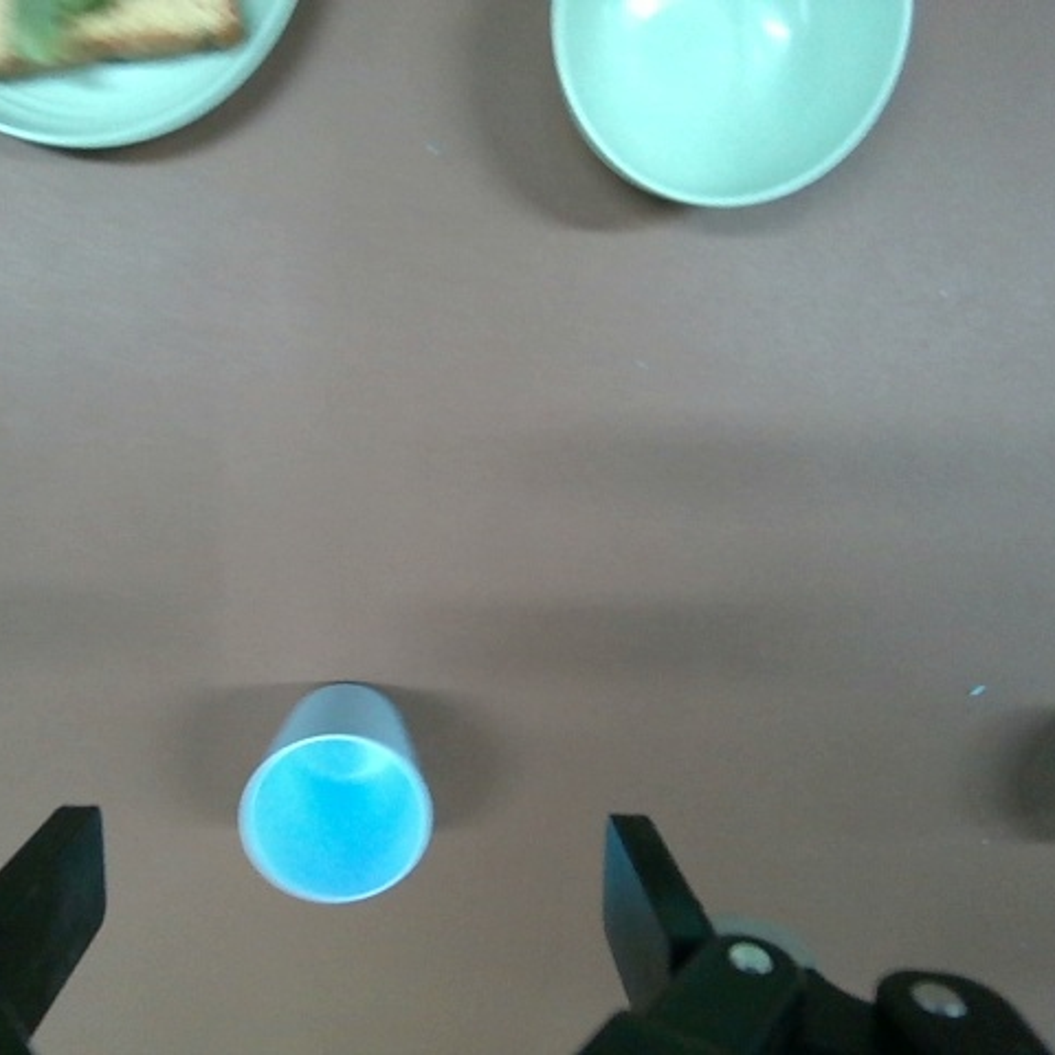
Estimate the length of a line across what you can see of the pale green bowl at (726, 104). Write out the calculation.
Physical size ≈ 12.4 cm
Opposite edges: (568, 103), (884, 103)
Apparent size = 884 − 568 = 316 px
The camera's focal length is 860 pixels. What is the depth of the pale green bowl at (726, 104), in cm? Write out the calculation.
Distance from the camera = focal length × physical size / apparent size = 860 × 12.4 / 316 = 33.7 cm
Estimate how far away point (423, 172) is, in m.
0.378
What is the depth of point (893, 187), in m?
0.383
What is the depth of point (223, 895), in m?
0.453
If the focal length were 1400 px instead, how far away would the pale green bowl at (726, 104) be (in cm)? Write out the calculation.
Distance from the camera = focal length × physical size / apparent size = 1400 × 12.4 / 316 = 54.9 cm
